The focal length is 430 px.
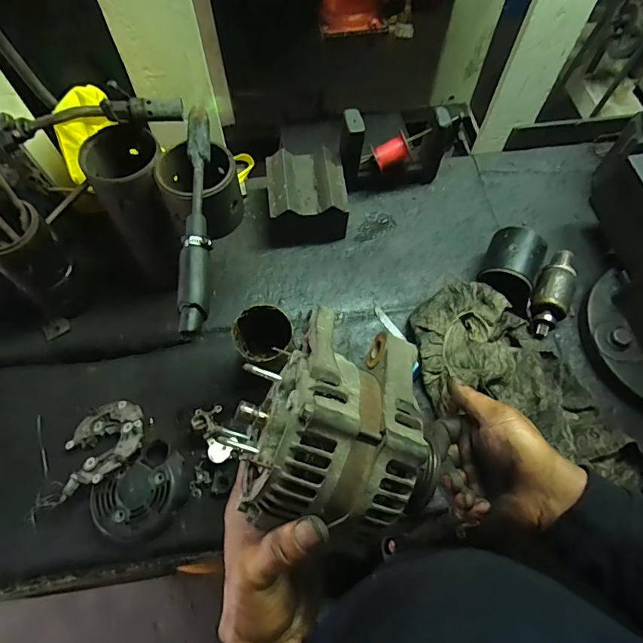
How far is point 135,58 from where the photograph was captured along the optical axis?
2.209ft

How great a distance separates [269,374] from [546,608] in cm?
25.4

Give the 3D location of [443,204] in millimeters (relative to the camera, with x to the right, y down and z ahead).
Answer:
(213, -205, 756)

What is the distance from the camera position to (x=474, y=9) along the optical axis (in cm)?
97.3

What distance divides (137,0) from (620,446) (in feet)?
2.872

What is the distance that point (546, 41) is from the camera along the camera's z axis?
0.751 metres

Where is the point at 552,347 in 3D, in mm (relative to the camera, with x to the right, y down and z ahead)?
(342, 38, 640)

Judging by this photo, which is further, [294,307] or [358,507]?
[294,307]

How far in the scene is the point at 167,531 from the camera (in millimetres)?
534

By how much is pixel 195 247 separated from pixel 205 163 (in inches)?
4.35

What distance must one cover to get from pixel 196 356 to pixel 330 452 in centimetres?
43.8

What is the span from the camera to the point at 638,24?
0.817m

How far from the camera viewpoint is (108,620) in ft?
4.028

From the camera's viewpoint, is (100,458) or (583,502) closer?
(583,502)

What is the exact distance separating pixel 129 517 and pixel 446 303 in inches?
19.86

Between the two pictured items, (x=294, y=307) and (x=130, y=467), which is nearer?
(x=130, y=467)

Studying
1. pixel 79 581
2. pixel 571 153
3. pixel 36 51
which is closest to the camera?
pixel 79 581

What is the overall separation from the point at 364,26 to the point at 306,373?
2.483ft

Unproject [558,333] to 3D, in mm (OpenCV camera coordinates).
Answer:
(358, 19, 655)

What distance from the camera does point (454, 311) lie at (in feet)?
2.069

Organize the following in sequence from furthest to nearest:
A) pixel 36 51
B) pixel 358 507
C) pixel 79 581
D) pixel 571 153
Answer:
pixel 36 51 → pixel 571 153 → pixel 79 581 → pixel 358 507

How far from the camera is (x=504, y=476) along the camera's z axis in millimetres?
360

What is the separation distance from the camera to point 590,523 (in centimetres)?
32.7
